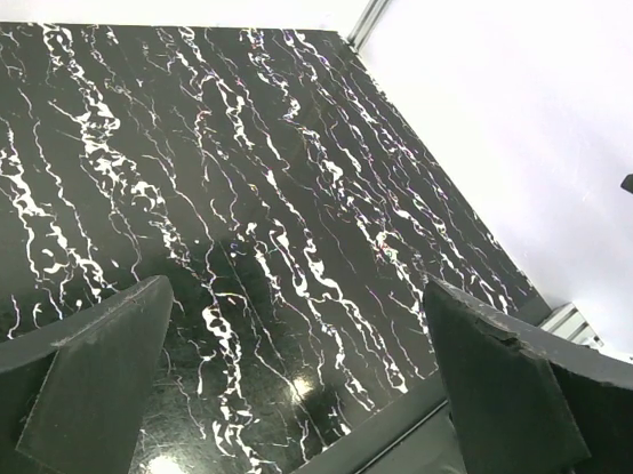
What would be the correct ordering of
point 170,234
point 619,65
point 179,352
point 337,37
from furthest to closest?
point 337,37 > point 619,65 > point 170,234 > point 179,352

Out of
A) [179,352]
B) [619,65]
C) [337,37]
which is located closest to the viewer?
[179,352]

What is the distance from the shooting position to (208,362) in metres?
0.488

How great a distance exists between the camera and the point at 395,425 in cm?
55.1

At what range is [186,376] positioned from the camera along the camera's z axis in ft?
1.540

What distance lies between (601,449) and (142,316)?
0.108 m

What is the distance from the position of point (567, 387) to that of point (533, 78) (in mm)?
848

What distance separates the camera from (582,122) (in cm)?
75.1

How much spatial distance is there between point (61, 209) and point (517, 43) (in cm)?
77.9

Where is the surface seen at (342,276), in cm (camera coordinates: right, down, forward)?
(3.6, 5.7, 63.5)

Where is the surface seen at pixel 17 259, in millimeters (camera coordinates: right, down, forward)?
(-314, 24, 454)

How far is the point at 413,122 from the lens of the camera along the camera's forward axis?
93.1 cm

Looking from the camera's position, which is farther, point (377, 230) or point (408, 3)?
point (408, 3)

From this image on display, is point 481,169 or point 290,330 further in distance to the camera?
point 481,169

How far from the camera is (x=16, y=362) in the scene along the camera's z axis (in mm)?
76

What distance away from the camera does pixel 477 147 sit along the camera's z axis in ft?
2.955

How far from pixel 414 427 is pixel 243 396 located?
0.737ft

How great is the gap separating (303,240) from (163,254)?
0.197 meters

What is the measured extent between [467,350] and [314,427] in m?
0.429

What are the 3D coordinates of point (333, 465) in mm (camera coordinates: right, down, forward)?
(18, 252, 490)

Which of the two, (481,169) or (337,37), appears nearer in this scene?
(481,169)

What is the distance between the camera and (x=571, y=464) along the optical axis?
0.240ft

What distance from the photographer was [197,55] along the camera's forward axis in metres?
0.749
